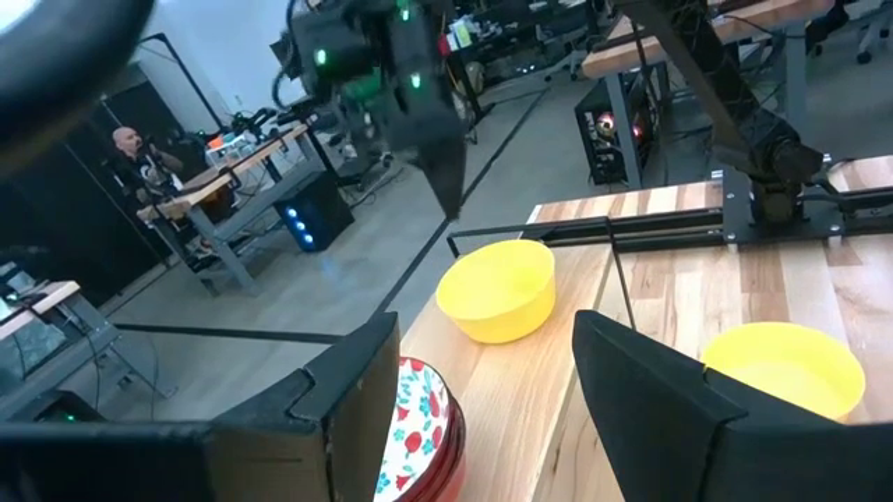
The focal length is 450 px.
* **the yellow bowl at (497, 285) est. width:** 11 cm
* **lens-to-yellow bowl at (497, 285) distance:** 44 cm
